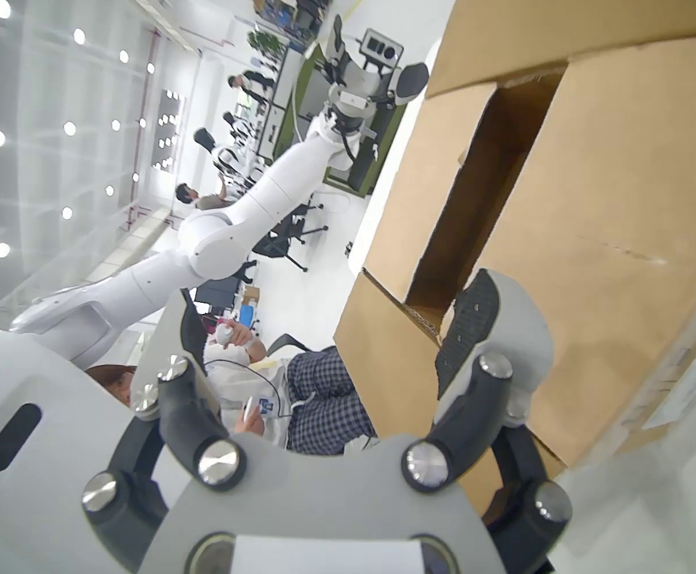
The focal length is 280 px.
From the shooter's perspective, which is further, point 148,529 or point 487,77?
point 487,77

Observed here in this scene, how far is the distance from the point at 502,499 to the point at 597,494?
0.301 m

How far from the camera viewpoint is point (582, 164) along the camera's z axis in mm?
160

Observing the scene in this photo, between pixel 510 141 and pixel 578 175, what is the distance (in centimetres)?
21.3

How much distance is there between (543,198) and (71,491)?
0.473m

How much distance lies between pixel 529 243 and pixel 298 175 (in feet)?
1.382

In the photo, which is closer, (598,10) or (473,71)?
(598,10)

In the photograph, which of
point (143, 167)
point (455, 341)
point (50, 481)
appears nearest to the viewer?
point (455, 341)

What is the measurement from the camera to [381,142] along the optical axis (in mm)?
1680

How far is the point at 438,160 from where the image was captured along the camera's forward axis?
28.0 centimetres

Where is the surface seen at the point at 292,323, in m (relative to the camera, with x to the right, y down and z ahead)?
(-0.629, 0.401, 2.973)

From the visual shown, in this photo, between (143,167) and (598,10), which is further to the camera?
(143,167)

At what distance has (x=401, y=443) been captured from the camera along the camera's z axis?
0.206 ft

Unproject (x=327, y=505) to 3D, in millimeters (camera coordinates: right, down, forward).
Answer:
(-4, 42, 53)

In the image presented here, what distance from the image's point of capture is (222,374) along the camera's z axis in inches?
39.85

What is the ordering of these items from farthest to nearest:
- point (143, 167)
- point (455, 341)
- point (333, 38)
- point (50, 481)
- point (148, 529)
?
point (143, 167) > point (333, 38) > point (50, 481) > point (455, 341) > point (148, 529)

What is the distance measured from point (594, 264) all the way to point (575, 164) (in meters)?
0.064

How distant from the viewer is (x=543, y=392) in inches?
6.60

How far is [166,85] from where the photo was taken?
5.038 meters

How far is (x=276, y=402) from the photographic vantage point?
3.269ft

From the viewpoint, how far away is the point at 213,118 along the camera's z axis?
17.361 feet

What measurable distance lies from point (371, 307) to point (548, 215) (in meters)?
0.218

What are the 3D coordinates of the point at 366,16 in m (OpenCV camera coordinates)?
(0.211, -3.061, 2.826)
